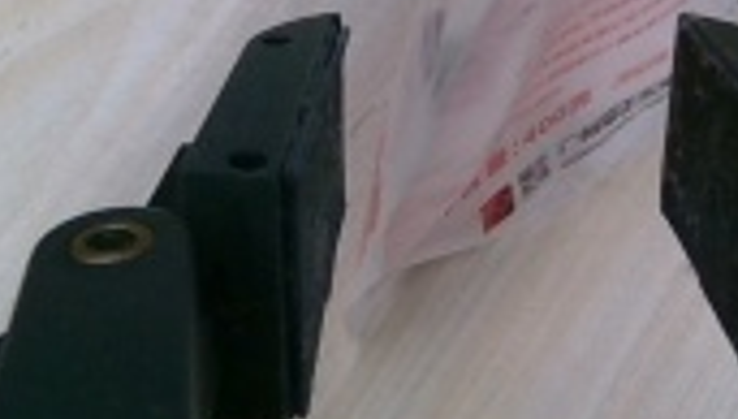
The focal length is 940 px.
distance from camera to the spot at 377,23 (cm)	21.1
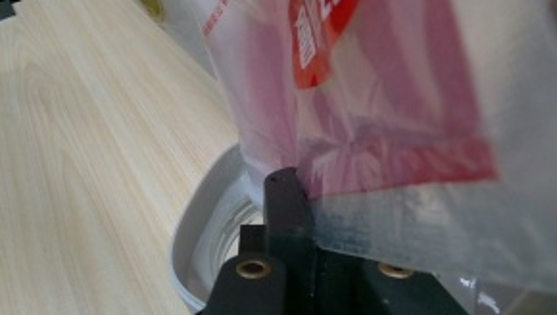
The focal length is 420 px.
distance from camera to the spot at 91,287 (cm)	23.7
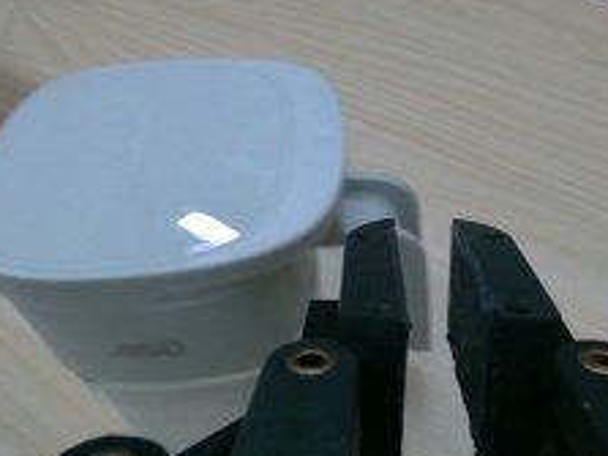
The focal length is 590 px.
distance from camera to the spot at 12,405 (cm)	23.6
